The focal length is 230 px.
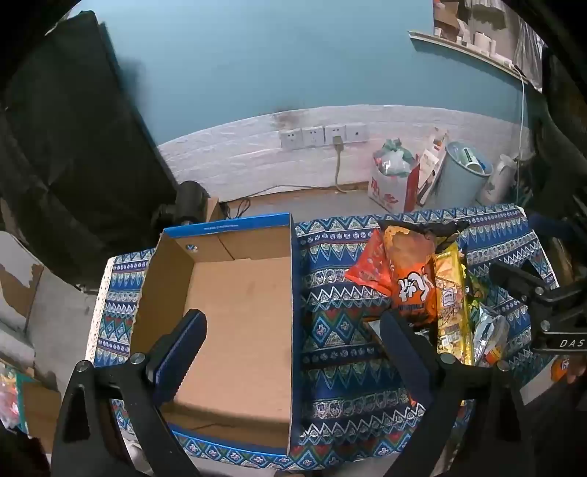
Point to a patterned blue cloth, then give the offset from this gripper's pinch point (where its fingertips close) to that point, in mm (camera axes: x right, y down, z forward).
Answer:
[342, 351], offset (71, 112, 157)

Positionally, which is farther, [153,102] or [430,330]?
[153,102]

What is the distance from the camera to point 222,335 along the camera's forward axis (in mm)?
340

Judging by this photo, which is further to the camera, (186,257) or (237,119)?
(237,119)

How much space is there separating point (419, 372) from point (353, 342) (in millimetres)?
255

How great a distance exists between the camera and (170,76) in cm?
51.6

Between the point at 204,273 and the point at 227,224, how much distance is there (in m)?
0.137

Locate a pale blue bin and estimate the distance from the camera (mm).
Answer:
(463, 176), 668 mm

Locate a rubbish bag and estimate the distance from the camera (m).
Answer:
(392, 176), 0.693 m

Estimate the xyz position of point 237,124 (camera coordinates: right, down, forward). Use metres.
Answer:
(-0.202, -0.454, 0.724)

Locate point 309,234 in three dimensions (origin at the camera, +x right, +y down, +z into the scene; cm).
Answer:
(3.1, -2.4, 41.3)

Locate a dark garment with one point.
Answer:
[73,127]

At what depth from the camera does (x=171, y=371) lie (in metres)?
0.068

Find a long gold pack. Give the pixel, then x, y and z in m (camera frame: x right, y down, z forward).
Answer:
(450, 304), at (0.207, 0.075, 0.234)

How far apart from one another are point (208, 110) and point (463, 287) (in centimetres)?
87.4

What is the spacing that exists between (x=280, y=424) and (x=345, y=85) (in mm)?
915

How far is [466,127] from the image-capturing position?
26.94 inches

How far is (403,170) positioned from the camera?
0.703 m

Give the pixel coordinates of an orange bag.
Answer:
(410, 272)

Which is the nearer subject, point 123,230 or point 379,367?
point 379,367

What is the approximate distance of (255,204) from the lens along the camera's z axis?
1.038 meters

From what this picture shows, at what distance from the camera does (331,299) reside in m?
0.334

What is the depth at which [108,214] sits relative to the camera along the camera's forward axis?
1.661ft
